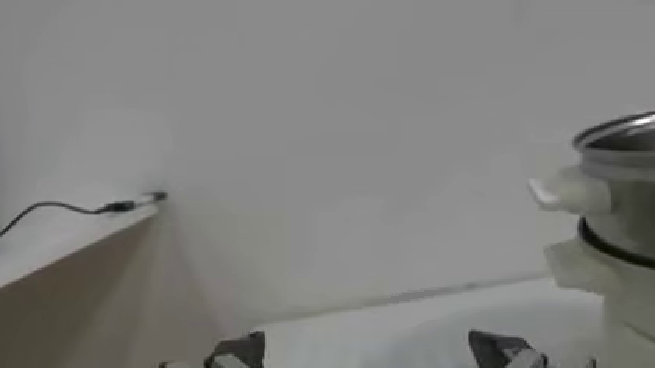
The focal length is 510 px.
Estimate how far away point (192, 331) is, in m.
0.77
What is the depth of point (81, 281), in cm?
76.8
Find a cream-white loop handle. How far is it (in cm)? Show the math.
Location: (571, 192)
Edges: (531, 191), (608, 191)
Span in pixels = 608 - 531 = 77 px
Real span ~ 5.2 cm
Distance = focal length * real span / span in pixels = 510 * 5.2 / 77 = 34.4 cm
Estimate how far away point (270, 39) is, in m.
0.67
